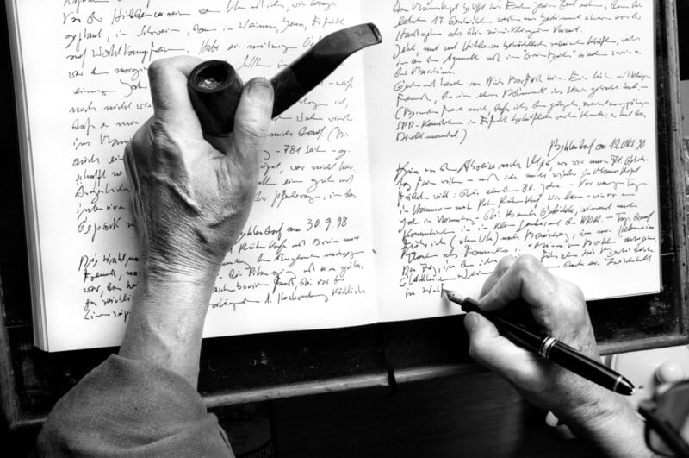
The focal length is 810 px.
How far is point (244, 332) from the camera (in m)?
0.647
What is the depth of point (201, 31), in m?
0.634
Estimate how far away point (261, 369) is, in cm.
65.9
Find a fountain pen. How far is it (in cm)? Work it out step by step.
Location: (549, 348)
Endpoints: (443, 291), (632, 391)
Span in pixels = sqrt((632 - 443)**2 + (391 - 291)**2) = 214 px
Actual span ~ 15.3 cm
Depth = focal length * actual span / span in pixels = 810 * 15.3 / 214 = 57.9 cm
